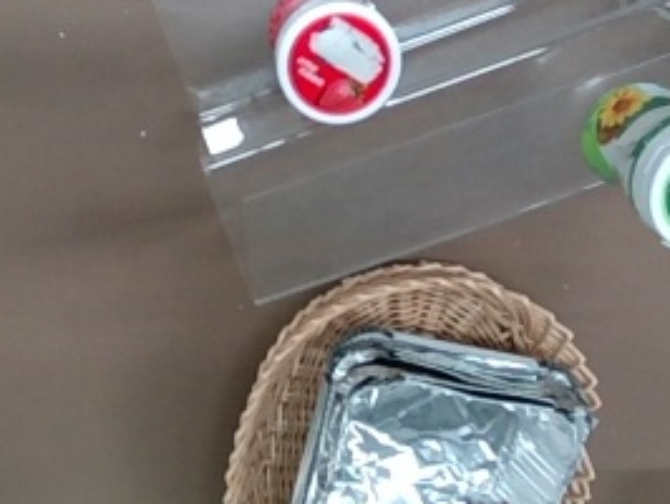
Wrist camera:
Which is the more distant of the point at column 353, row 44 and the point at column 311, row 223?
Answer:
the point at column 311, row 223
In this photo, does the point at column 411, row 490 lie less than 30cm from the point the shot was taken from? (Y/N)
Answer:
N
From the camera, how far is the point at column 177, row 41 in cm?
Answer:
57cm
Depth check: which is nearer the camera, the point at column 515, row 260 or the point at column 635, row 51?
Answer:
the point at column 635, row 51
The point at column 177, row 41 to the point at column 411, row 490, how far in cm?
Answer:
29cm
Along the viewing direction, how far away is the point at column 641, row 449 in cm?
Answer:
71cm
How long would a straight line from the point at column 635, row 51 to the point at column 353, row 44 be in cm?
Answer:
17cm
